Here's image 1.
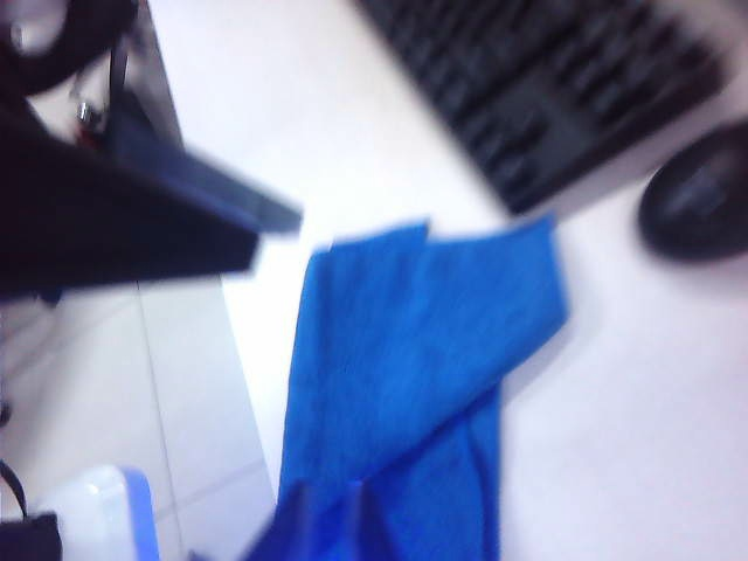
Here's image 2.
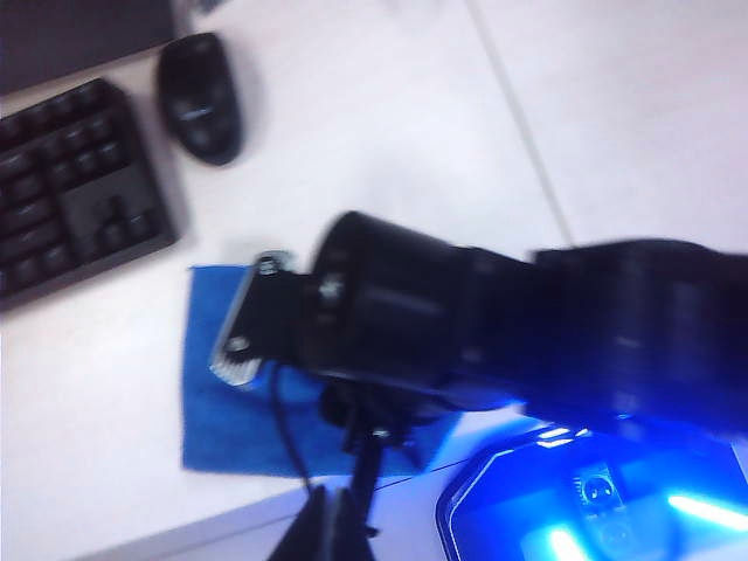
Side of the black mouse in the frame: left.
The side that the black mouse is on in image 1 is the right.
